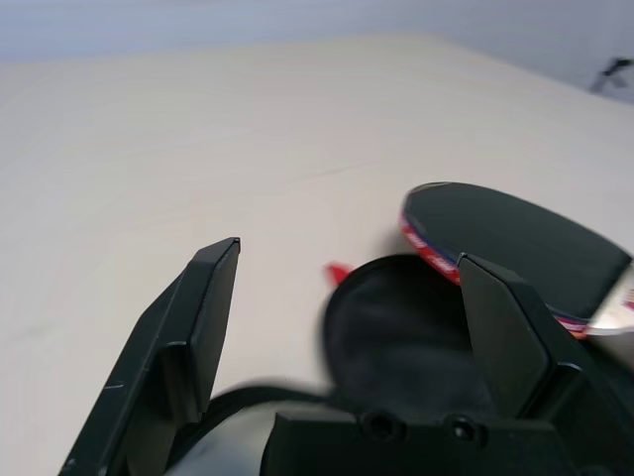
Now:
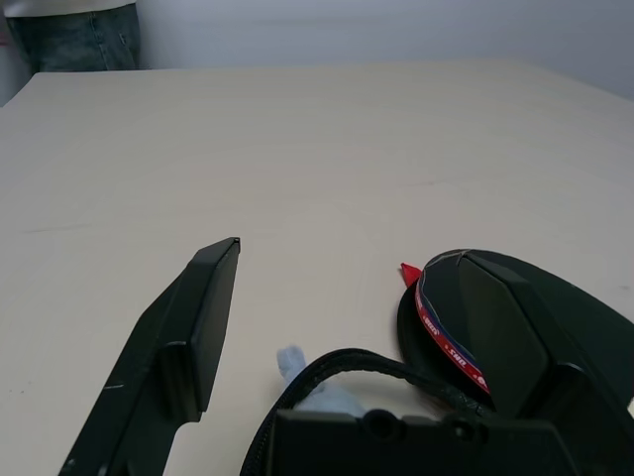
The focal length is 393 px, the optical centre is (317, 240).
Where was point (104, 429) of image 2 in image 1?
on the gripper
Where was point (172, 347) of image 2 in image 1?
on the gripper
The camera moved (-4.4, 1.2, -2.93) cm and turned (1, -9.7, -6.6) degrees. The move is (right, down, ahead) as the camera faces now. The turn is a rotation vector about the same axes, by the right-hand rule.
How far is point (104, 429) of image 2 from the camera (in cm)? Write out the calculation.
Match in image 1: it moves with the camera, so can't triangulate
Depth ≈ 6.1 cm
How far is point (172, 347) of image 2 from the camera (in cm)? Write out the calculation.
Match in image 1: it moves with the camera, so can't triangulate
Depth ≈ 7.7 cm
